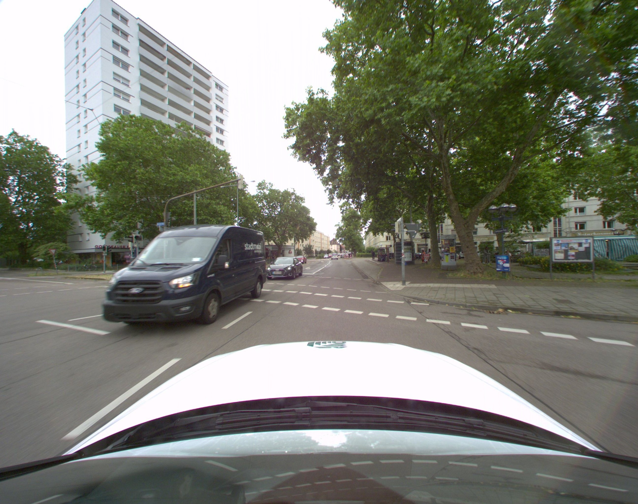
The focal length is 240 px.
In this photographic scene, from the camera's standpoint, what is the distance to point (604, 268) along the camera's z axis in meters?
12.9

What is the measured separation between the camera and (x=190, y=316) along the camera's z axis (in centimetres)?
474

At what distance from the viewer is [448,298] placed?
8124 millimetres

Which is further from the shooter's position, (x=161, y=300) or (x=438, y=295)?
(x=438, y=295)

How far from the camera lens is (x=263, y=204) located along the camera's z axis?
172ft

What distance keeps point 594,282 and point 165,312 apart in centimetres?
1585

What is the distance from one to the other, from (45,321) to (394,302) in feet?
31.7

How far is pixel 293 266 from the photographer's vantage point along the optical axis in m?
15.2

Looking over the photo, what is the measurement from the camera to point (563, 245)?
11.1m

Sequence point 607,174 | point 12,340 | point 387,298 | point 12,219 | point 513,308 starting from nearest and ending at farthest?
point 12,340 → point 513,308 → point 387,298 → point 607,174 → point 12,219

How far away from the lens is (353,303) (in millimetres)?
7810

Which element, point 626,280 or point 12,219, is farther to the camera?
point 12,219

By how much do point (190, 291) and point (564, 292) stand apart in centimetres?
1164

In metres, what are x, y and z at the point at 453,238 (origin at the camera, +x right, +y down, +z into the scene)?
(10.04, -0.90, 18.47)

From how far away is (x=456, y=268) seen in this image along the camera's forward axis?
20499mm

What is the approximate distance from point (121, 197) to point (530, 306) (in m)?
36.9

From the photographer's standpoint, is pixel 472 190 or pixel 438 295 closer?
pixel 438 295

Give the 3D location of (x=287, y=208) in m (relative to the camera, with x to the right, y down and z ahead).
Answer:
(-7.97, -9.05, 52.37)

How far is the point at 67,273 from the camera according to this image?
31387 millimetres

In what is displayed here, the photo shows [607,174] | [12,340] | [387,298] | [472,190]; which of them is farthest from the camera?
[607,174]

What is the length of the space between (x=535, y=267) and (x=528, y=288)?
10171 mm

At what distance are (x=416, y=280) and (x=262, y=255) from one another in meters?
9.09

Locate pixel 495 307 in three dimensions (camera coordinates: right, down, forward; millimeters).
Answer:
(4897, 1604, 6789)
